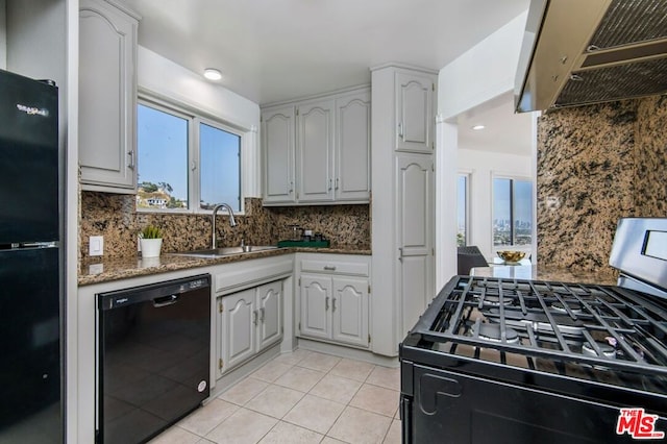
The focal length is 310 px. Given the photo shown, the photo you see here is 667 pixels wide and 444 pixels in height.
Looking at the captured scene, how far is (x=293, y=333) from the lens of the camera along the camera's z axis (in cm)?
282

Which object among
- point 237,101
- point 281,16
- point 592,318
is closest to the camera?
point 592,318

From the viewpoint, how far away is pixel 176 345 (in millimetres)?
1718

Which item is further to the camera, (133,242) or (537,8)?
(133,242)

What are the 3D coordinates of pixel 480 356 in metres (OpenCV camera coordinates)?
(0.28, 0.25, 0.58)

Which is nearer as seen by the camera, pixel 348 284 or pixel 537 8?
pixel 537 8

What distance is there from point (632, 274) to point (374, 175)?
178cm

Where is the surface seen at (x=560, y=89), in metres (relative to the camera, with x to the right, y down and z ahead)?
(0.76, -0.44, 1.03)

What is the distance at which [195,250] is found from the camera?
2.55 metres

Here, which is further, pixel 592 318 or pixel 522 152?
pixel 522 152

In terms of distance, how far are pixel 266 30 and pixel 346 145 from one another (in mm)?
1169

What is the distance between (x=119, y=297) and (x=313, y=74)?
7.07ft

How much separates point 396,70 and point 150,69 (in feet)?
6.02

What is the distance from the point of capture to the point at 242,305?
227 centimetres

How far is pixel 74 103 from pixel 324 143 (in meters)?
1.96

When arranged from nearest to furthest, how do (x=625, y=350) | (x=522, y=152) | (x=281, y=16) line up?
(x=625, y=350), (x=281, y=16), (x=522, y=152)

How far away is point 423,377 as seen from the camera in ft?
1.89

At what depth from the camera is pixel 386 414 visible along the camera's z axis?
1.87 metres

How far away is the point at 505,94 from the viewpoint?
2.01 meters

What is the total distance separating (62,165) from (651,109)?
2.40 m

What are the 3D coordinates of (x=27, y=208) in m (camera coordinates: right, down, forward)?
(-1.09, -0.05, 1.10)

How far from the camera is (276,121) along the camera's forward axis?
3.21 metres

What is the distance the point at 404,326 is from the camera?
2.53 meters
